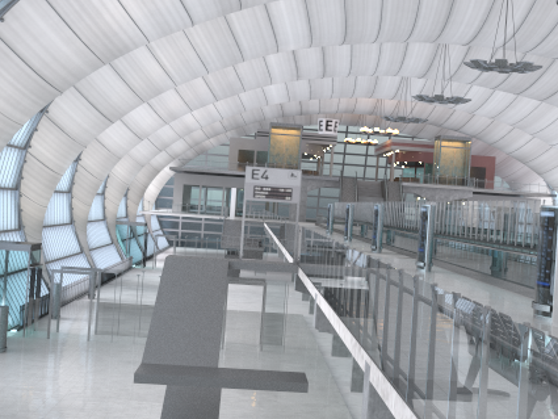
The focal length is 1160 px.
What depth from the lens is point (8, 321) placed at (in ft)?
170

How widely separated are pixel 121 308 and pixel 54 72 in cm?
1125

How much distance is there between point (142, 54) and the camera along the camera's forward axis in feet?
205

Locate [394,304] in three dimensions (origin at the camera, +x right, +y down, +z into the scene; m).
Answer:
(1.09, 0.89, 10.90)

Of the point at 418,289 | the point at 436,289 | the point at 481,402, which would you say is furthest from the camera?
the point at 418,289

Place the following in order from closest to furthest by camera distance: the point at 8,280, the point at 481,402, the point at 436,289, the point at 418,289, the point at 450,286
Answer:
the point at 481,402, the point at 436,289, the point at 418,289, the point at 450,286, the point at 8,280

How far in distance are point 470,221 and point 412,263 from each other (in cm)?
357

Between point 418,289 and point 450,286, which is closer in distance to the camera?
point 418,289

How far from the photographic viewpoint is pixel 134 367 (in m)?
45.0

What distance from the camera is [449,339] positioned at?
7889 mm

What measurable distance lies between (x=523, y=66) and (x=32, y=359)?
27.6m

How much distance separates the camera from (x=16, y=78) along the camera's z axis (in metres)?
45.7

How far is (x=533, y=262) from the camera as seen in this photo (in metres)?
24.6

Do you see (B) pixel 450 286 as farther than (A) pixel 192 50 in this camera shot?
No

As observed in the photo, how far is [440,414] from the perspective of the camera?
8.05 meters

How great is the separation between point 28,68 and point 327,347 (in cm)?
1994

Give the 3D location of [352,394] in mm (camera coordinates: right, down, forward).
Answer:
(2675, 6700, 42137)

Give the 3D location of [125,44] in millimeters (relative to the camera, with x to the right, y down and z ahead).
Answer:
(-6246, -6758, 47905)

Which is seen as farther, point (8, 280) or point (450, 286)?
point (8, 280)

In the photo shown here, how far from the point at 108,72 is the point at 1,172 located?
7803 millimetres

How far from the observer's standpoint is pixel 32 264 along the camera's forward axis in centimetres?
5251

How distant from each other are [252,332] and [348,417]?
22585 millimetres

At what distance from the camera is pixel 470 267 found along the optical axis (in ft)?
104
